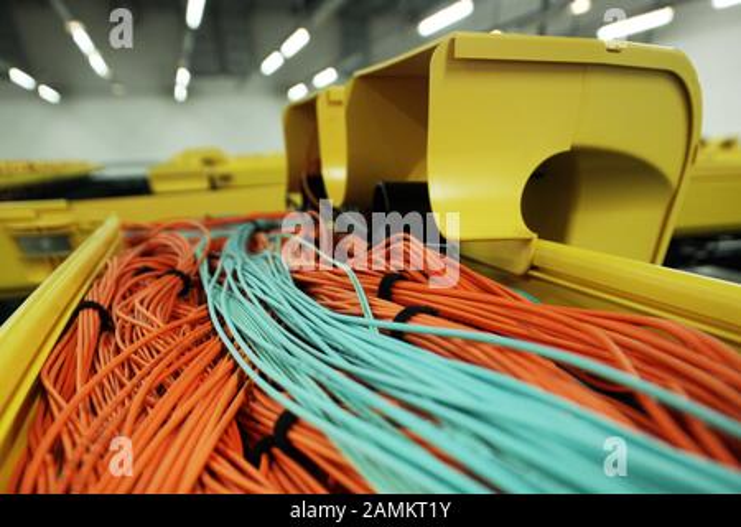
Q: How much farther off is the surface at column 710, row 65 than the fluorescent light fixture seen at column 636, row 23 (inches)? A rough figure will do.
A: about 50 in
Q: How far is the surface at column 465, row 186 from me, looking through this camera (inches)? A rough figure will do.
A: about 31 in
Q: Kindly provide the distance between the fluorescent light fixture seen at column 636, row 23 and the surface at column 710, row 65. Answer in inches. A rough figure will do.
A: about 83 in
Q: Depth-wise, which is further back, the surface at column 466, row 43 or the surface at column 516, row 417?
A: the surface at column 466, row 43
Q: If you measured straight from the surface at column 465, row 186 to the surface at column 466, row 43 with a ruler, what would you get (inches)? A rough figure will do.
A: about 9 in
